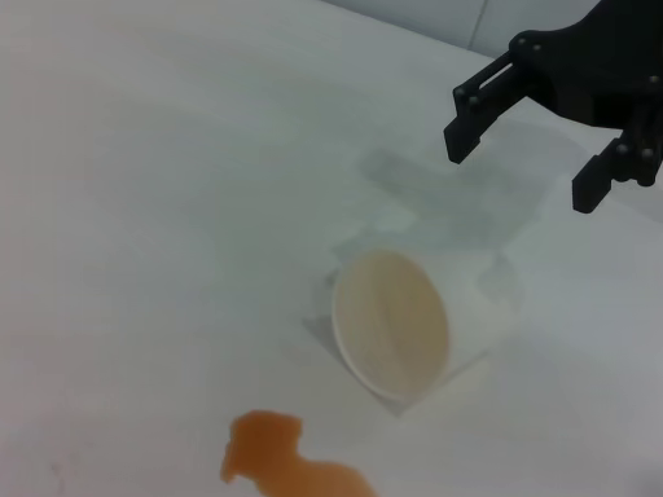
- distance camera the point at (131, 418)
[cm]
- Approx. 33.3 cm.
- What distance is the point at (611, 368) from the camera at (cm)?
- Approx. 45.0 cm.
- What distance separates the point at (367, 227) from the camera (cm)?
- Approx. 50.1 cm.
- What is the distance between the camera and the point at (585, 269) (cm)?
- Approx. 52.9 cm.
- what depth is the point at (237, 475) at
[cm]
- Approx. 32.4 cm.
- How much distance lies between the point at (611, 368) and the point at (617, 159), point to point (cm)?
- Approx. 13.7 cm.
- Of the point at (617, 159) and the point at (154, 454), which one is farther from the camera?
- The point at (617, 159).
